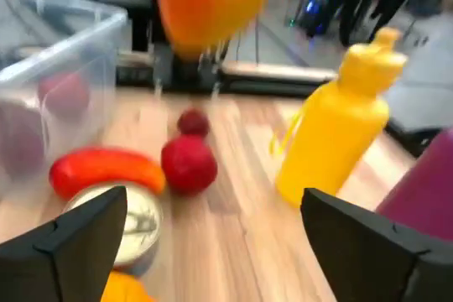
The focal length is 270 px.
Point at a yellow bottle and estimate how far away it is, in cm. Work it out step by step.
Pixel: (341, 117)
Edge pixels: (284, 197), (392, 49)
Size in the image = √((392 - 284)² + (197 - 49)²) = 183 px
True size ≈ 18.4 cm
Distance = focal length × true size / size in the image = 270 × 18.4 / 183 = 27.1 cm
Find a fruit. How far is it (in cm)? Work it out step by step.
Pixel: (189, 160)
Edge pixels: (175, 138), (201, 191)
Size in the image = √((201 - 175)² + (191 - 138)²) = 59 px
True size ≈ 6.7 cm
Distance = focal length × true size / size in the image = 270 × 6.7 / 59 = 30.7 cm
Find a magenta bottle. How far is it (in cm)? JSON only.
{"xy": [418, 205], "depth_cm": 26.1}
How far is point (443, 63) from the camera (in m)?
3.73
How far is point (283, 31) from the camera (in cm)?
421.1
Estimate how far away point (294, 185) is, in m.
0.32
